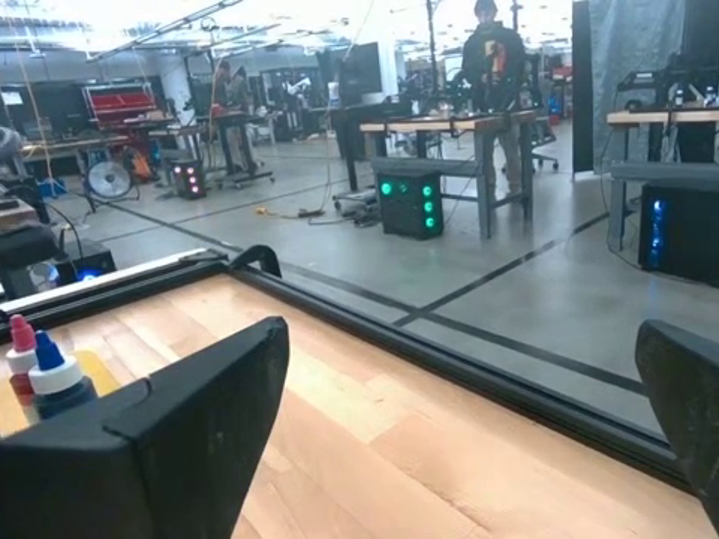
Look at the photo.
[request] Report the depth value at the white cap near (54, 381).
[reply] Around 0.32 metres
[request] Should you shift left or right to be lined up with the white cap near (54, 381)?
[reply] Left
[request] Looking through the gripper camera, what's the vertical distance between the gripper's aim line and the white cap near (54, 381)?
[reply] 0.13 metres down
